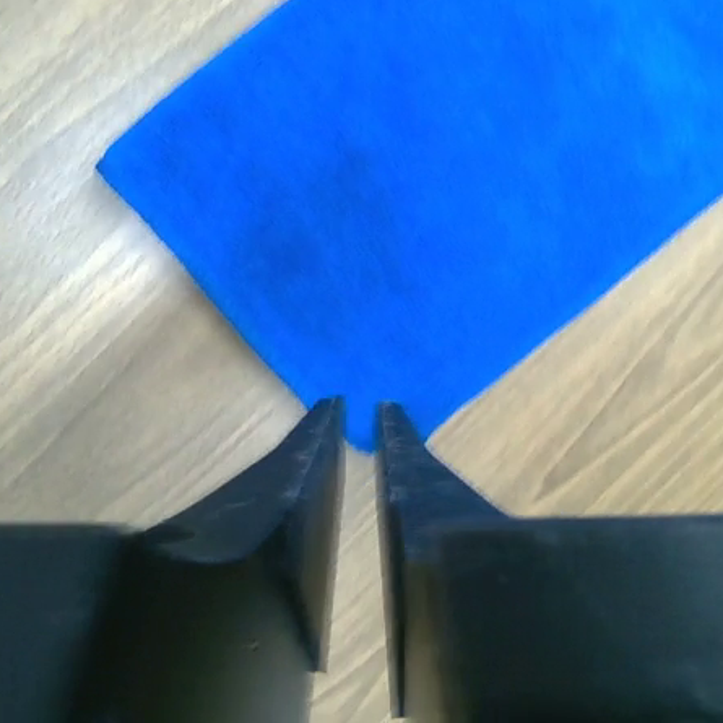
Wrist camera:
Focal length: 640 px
Give me the depth of the blue cloth seen at <455, 137>. Give it in millimeters. A rough figure will do. Format: JSON
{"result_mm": 227}
How much lateral travel brings the tool tip in line with the blue cloth seen at <455, 137>? Give it in millimeters. A rough figure will do. Format: JSON Count right as positive.
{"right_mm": 32}
